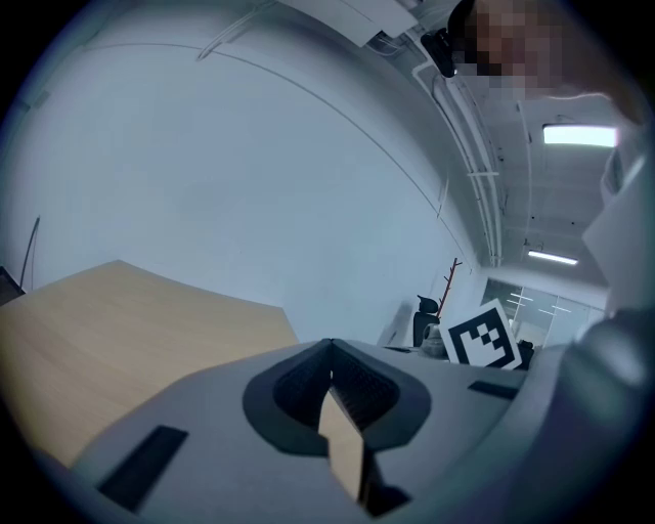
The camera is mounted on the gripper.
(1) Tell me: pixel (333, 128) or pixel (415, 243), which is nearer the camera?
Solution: Pixel (333, 128).
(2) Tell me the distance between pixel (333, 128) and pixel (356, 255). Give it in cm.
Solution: 89.5 cm.
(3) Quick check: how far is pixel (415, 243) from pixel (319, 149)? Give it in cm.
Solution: 121.6 cm.
